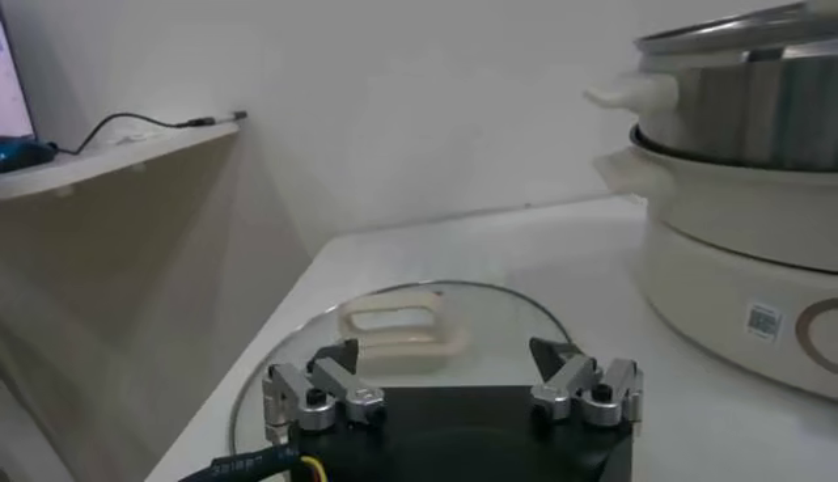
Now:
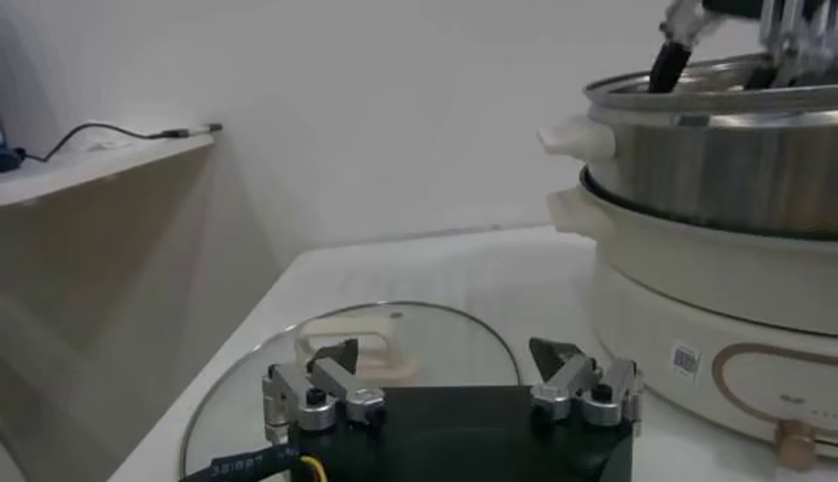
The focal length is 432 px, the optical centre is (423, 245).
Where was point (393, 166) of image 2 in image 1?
[420, 147]
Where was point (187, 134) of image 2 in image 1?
[213, 122]
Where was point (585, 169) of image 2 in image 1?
[636, 129]
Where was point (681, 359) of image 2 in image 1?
[757, 320]
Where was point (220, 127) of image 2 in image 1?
[245, 115]
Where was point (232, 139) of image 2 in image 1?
[257, 125]
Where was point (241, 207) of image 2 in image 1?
[268, 195]
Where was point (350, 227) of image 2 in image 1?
[378, 211]
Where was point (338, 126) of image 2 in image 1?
[363, 107]
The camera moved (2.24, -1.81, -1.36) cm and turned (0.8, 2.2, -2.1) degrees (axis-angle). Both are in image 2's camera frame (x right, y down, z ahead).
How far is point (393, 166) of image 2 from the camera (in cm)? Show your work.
Same point in image 1: (420, 147)
Lens distortion: small
Without the rotation = (420, 147) rotated by (-0.8, -2.2, 2.1) degrees = (407, 153)
Parallax in x = 407 - 393 = 14 px
Pixels from centre = 407 - 423 = -16 px
Depth = (focal length × move right - pixels from centre × move ahead) / parallax = (432 × 2.24 - (-16) × (-1.36)) / 14 = (967.68 - 21.76) / 14 = 945.92 / 14 = 67.6 cm
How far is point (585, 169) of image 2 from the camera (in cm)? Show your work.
Same point in image 1: (636, 129)
Lens distortion: small
Without the rotation = (636, 129) rotated by (-0.8, -2.2, 2.1) degrees = (619, 145)
Parallax in x = 619 - 585 = 34 px
Pixels from centre = 619 - 423 = 196 px
Depth = (focal length × move right - pixels from centre × move ahead) / parallax = (432 × 2.24 - 196 × (-1.36)) / 34 = (967.68 - (-266.56)) / 34 = 1234.24 / 34 = 36.3 cm
